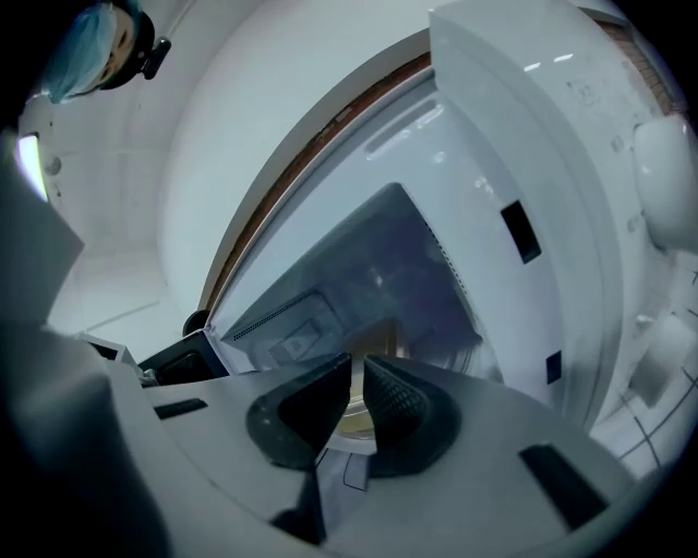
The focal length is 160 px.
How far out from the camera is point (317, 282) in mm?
405

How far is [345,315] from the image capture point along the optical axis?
0.42 metres

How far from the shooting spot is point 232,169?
0.50m

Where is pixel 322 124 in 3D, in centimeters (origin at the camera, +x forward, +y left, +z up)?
(43.7, 10.1, 51.4)

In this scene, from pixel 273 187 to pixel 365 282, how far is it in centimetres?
59.6

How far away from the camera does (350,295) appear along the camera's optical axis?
0.40 meters

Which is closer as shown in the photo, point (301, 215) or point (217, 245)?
point (301, 215)

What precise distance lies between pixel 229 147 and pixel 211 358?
2.479 ft

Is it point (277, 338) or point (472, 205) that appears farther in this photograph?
point (277, 338)

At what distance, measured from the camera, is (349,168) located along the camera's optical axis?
0.217 feet

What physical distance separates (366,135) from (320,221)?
4.5 cm

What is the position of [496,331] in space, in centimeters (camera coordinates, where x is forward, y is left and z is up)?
(6.0, -6.7, -2.6)

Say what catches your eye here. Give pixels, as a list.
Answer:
- knob (665, 173)

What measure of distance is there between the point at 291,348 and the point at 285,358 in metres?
0.03

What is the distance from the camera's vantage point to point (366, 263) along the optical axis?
0.35 meters

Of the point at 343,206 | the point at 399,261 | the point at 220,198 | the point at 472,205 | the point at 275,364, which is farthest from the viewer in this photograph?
the point at 220,198

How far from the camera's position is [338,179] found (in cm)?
6.9

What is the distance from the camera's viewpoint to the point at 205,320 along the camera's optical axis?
0.57 metres
